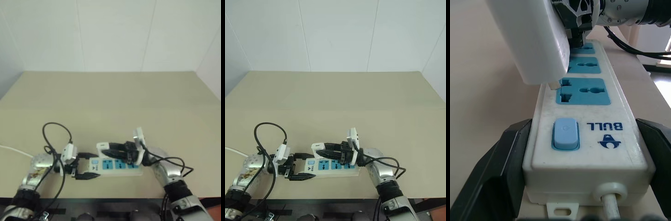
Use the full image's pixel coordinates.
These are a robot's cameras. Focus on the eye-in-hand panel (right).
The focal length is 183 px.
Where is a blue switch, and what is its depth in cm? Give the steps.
Position in the image: (565, 134)
Edge pixels: (553, 133), (578, 134)
Apparent size = √((578 - 553)² + (134 - 133)²) = 25 px
Physical size ≈ 1.1 cm
Distance = focal length × physical size / apparent size = 183 × 1.1 / 25 = 8.1 cm
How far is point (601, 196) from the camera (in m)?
0.080
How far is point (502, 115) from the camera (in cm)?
13.9
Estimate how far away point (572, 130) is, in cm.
8.5
